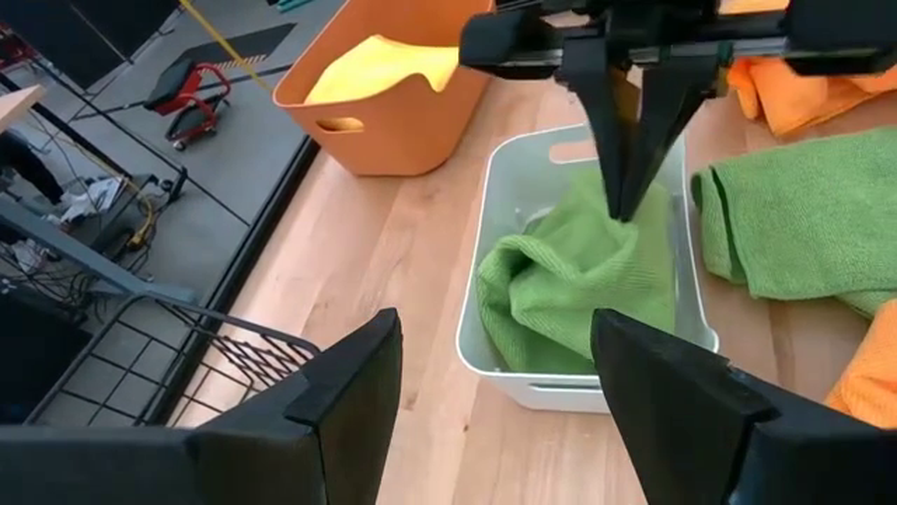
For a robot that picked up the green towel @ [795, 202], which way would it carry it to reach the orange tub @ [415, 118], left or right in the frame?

left

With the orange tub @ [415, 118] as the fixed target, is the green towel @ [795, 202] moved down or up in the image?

up

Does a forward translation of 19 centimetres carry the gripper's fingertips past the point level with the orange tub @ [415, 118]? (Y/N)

N

